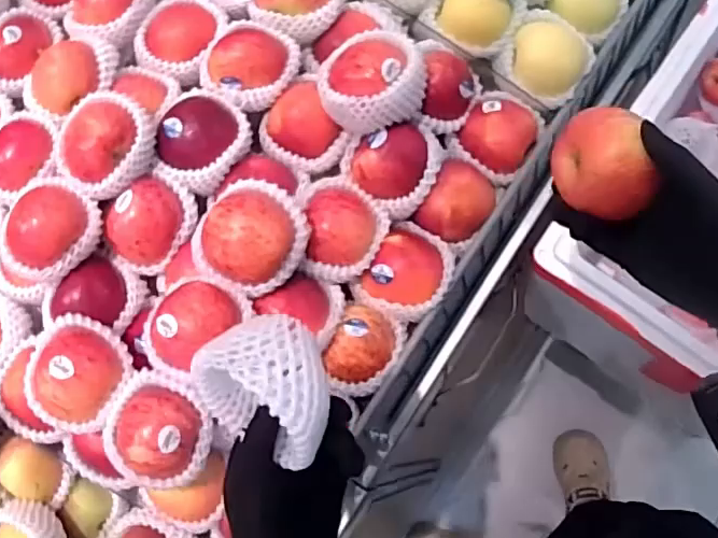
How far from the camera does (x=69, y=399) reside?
492 mm

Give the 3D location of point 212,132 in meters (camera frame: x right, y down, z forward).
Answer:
(-0.131, -0.123, 0.577)

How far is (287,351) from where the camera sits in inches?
14.25

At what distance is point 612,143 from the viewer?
376 millimetres

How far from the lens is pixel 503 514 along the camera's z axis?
1396 millimetres

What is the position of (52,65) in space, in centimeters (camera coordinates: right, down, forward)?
(-29.8, -20.3, 57.5)

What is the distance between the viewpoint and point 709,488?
4.213 ft

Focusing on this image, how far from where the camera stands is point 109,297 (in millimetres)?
569

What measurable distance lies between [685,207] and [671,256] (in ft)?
0.110

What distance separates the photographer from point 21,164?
57.4cm

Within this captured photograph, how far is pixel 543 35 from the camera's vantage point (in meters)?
0.620

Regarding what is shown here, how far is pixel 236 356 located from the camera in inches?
14.10

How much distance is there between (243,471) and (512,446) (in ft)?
3.898

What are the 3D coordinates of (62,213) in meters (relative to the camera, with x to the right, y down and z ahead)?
(-0.252, -0.053, 0.526)
